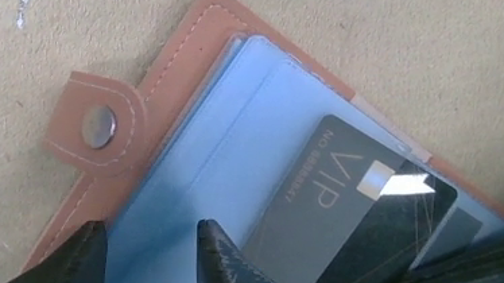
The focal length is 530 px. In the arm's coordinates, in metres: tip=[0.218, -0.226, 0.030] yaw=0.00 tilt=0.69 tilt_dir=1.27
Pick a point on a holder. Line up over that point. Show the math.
Holder: at (186, 194)
Where the gripper would land: (147, 227)
Gap right in the image ~ 0.012 m
Gap up in the image ~ 0.010 m
Image right, in the arm's axes = (cos(yaw), sin(yaw)) = (cos(0.00), sin(0.00)) = (1.000, 0.000)
Image up, in the arm's axes = (-sin(yaw), cos(yaw)) = (0.000, 1.000)
Move = gap right * image right + gap up * image up = 0.012 * (1.000, 0.000) + 0.010 * (0.000, 1.000) = (0.012, 0.010) m
New position = tip + move = (0.218, -0.226) + (0.012, 0.010) = (0.230, -0.216) m
Distance to move = sqrt(0.012**2 + 0.010**2) = 0.016 m
Lined up already (within 0.02 m)? 0.016 < 0.02, so yes
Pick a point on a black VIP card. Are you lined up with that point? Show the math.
Black VIP card: at (348, 206)
Where the gripper would land: (147, 227)
Gap right in the image ~ 0.063 m
Gap up in the image ~ 0.003 m
Image right, in the arm's axes = (cos(yaw), sin(yaw)) = (cos(0.00), sin(0.00)) = (1.000, 0.000)
Image up, in the arm's axes = (-sin(yaw), cos(yaw)) = (0.000, 1.000)
Move = gap right * image right + gap up * image up = 0.063 * (1.000, 0.000) + 0.003 * (0.000, 1.000) = (0.063, 0.003) m
New position = tip + move = (0.218, -0.226) + (0.063, 0.003) = (0.281, -0.223) m
Distance to move = sqrt(0.063**2 + 0.003**2) = 0.063 m
Lined up (within 0.02 m)? 0.063 >= 0.02, so no
